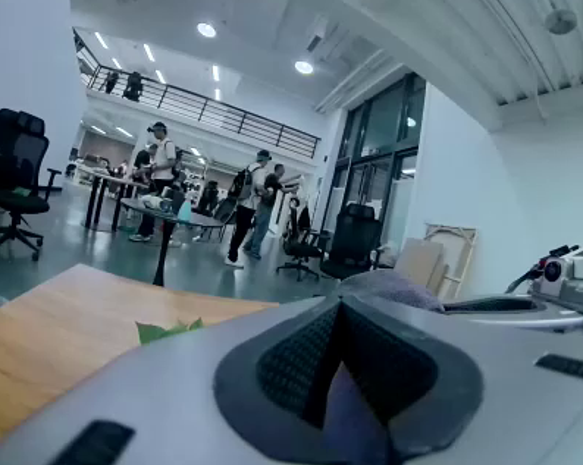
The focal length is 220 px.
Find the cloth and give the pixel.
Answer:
[385,289]

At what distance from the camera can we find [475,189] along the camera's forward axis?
195.0 centimetres

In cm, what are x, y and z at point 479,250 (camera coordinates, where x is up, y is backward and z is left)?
(-27.2, -184.3, -194.1)

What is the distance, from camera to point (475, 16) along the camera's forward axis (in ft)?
2.47

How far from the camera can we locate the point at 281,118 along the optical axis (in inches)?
248.99

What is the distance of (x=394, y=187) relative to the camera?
12.185 ft

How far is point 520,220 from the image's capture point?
56.65 inches

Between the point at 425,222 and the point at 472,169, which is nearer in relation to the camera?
the point at 472,169

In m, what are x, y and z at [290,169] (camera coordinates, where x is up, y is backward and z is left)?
(1.891, -6.526, 0.078)

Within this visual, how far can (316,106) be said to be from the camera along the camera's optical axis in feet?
20.71

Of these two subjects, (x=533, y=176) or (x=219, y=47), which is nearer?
(x=533, y=176)

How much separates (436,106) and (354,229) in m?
2.33

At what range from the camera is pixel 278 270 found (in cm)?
347.6

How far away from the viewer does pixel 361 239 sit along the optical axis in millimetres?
2427

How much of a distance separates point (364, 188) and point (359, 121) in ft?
7.21

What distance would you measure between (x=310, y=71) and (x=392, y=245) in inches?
197.52

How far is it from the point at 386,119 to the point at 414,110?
84.7 centimetres

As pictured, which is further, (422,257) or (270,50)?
(270,50)
